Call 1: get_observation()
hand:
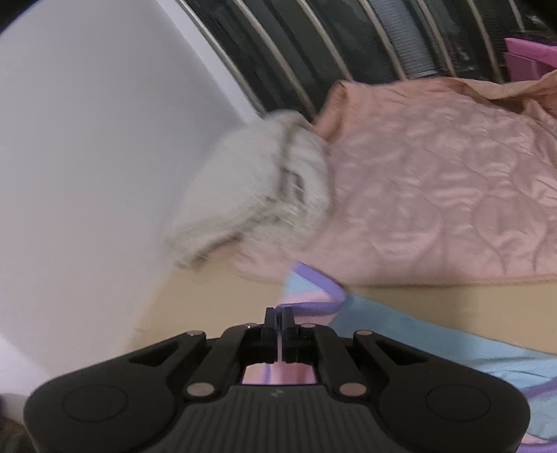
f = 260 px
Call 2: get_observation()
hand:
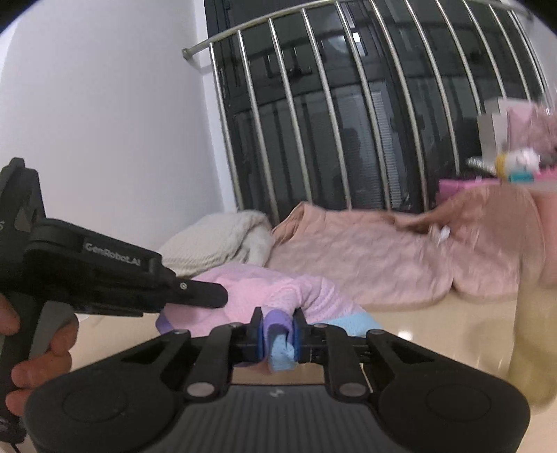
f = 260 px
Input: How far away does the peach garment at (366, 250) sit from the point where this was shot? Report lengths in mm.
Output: 573 millimetres.
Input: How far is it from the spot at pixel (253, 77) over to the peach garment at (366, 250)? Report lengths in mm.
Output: 791 millimetres.
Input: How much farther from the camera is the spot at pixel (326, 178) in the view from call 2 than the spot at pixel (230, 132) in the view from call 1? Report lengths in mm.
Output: 364 millimetres.
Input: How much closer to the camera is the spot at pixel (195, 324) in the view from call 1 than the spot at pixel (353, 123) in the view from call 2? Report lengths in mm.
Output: 448 millimetres.
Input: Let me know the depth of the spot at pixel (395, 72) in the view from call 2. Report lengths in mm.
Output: 667 millimetres.
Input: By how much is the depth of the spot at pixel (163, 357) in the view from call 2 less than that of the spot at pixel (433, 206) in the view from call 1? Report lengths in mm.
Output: 180 millimetres.
